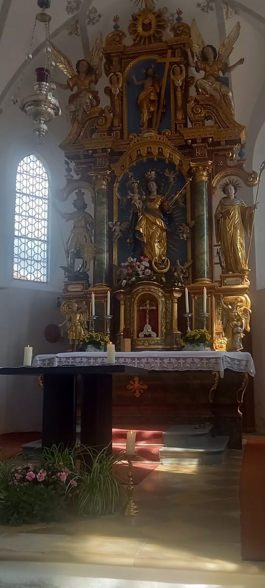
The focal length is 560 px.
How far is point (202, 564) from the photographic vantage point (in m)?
3.52

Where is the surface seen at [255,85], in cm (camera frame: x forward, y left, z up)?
(1383, -302, 514)

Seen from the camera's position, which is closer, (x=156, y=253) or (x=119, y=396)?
(x=119, y=396)

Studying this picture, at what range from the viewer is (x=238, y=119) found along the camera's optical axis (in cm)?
1412

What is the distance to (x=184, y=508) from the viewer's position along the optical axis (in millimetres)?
5012

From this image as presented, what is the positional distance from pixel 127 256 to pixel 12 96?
5.21 m

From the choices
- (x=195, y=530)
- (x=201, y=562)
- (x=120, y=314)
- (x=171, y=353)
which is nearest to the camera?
(x=201, y=562)

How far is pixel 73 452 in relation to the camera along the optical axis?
17.4ft

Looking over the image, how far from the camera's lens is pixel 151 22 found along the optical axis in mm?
11654

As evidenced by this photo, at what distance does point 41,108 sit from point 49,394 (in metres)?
2.86

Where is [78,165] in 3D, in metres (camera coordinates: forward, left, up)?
(11.75, 1.12, 2.68)

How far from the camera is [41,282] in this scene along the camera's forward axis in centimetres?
1379

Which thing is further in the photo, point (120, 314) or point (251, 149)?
point (251, 149)

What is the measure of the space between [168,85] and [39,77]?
643 centimetres

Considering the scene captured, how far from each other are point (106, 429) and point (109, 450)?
206 millimetres

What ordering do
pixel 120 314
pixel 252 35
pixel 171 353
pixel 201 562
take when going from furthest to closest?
pixel 252 35 → pixel 120 314 → pixel 171 353 → pixel 201 562

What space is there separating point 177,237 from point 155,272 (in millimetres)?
858

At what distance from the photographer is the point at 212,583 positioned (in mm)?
3344

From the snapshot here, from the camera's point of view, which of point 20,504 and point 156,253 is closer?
point 20,504

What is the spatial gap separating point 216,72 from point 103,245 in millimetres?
4027

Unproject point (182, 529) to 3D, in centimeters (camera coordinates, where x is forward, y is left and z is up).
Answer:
(433, -38, -181)

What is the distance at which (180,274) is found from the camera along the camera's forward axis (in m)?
10.5

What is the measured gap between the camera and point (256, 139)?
13.8 meters
